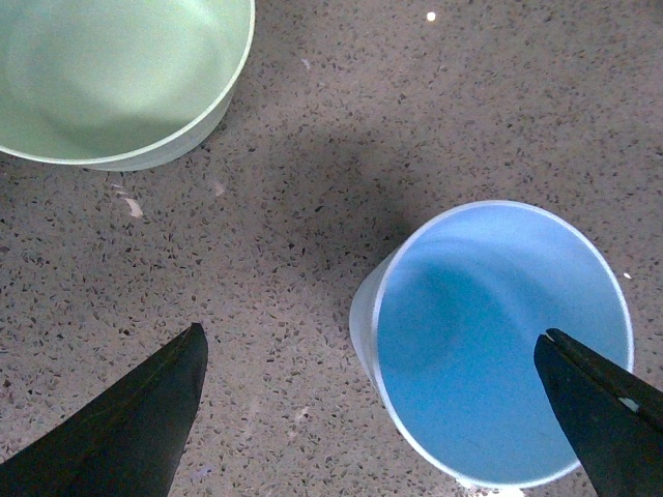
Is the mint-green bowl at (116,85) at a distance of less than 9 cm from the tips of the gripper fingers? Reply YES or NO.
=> NO.
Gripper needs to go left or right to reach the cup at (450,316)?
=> Right.
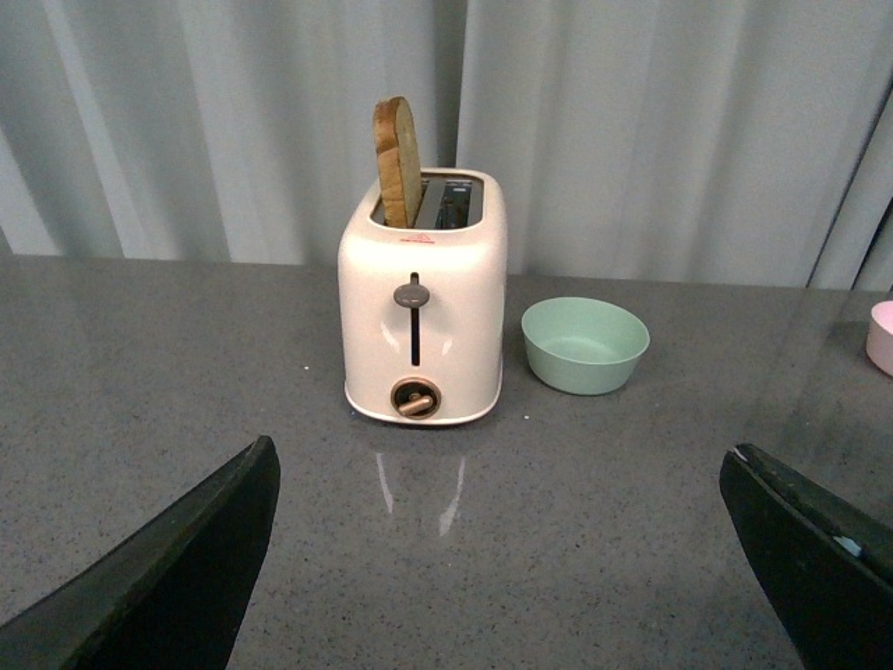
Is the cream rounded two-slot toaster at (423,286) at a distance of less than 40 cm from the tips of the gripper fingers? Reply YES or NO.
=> YES.
